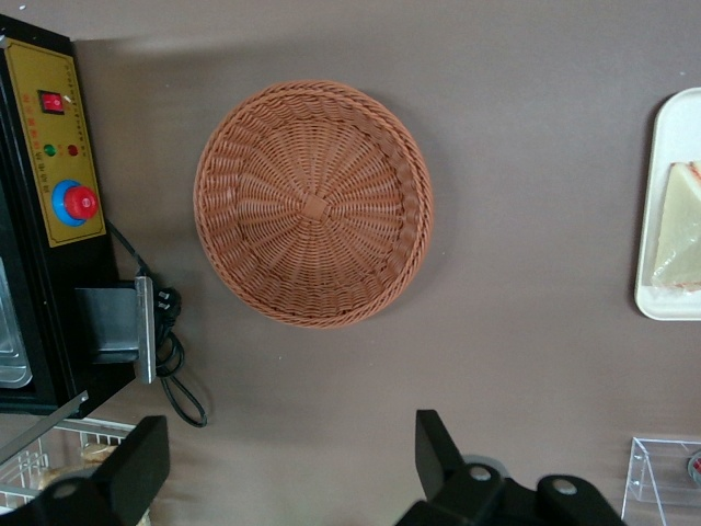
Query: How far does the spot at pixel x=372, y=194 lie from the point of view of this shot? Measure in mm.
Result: about 522 mm
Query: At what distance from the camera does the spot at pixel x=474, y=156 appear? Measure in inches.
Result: about 20.0 in
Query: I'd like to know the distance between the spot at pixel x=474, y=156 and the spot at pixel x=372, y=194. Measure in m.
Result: about 0.130 m
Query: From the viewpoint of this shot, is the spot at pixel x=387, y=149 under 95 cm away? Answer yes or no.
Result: yes
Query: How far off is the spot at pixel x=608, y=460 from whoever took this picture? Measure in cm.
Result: about 58.4 cm
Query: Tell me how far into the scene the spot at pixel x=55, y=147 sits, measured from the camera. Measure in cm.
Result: about 51.0 cm
